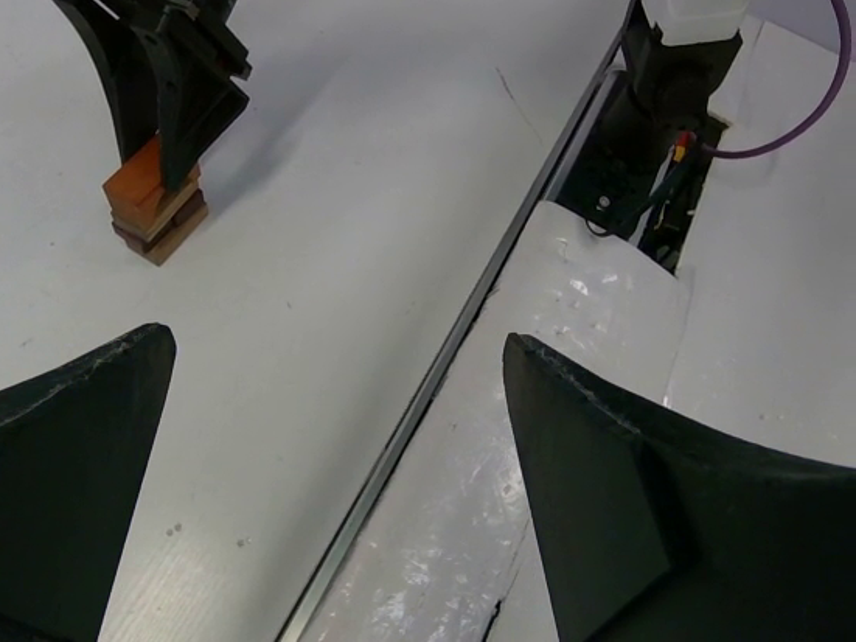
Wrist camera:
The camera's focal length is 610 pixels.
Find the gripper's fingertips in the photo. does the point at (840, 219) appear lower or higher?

higher

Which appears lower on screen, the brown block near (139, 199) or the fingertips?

the fingertips

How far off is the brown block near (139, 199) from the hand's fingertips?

11.0 inches

